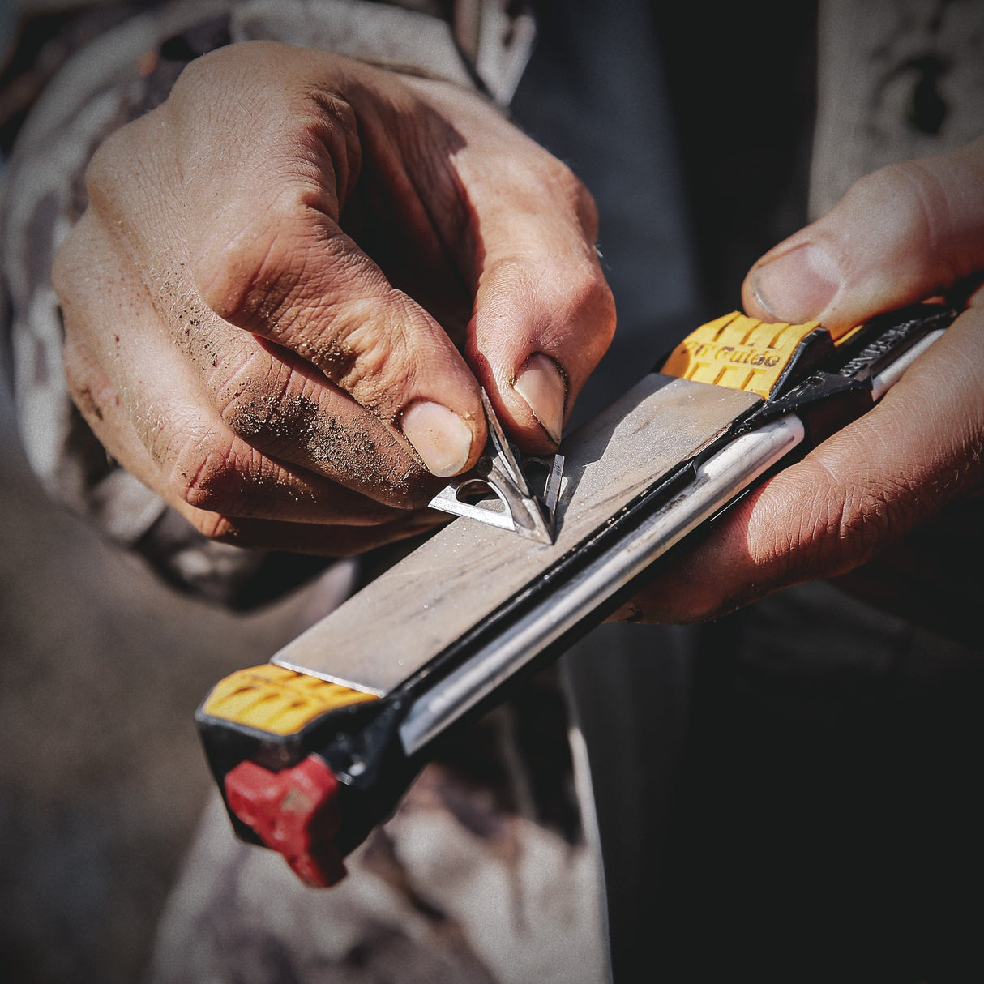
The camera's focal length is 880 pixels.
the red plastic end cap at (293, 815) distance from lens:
137 millimetres
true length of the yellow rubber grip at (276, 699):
29 millimetres
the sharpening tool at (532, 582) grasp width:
37 millimetres
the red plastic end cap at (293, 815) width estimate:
15 millimetres
